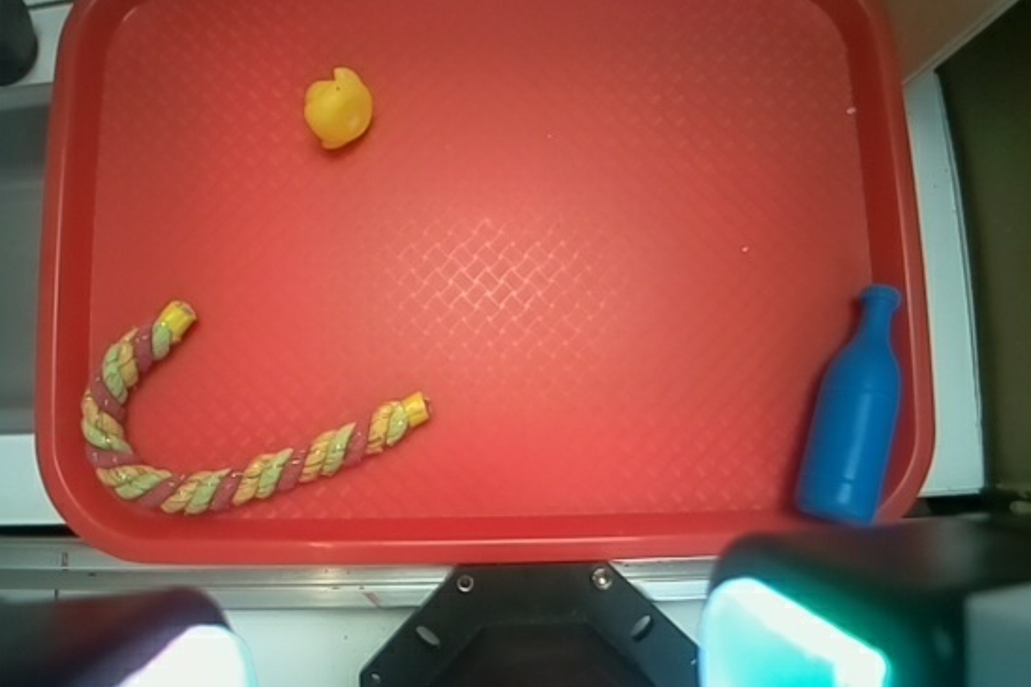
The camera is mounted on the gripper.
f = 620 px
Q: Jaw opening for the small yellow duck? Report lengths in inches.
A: About 1.3in across.
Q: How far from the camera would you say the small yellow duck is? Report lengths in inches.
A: I'd say 10.8in.
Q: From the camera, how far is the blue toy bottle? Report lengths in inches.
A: I'd say 10.6in.
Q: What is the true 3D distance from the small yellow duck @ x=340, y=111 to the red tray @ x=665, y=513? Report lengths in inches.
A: Estimated: 9.3in.
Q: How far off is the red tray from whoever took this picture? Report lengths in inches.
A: Roughly 11.3in from the viewpoint.
